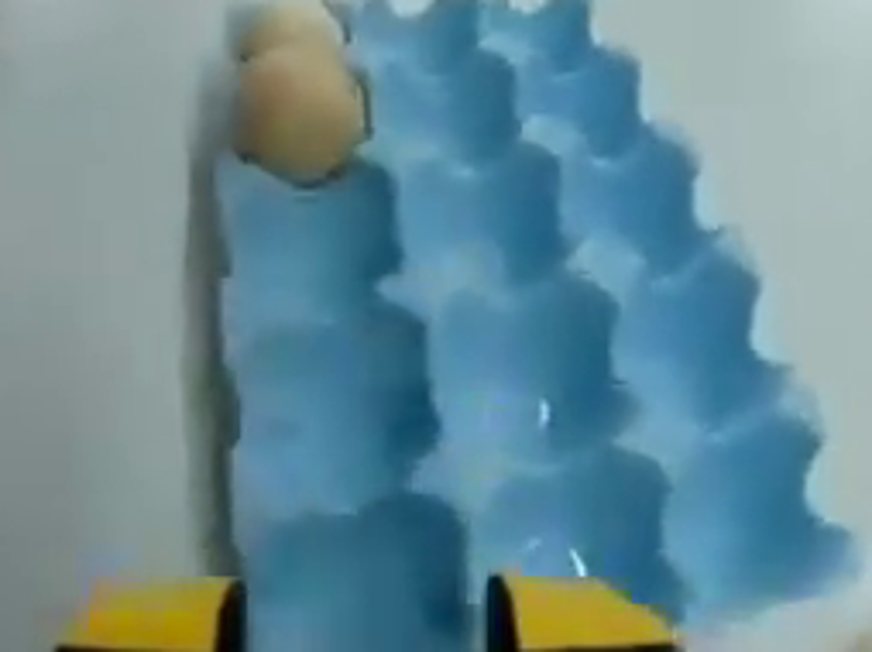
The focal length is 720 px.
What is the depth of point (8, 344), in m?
0.206
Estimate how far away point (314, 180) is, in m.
0.205
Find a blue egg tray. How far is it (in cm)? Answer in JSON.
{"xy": [499, 372], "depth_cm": 17.6}
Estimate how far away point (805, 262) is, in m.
0.228
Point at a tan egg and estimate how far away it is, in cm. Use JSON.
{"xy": [300, 101], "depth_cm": 19.7}
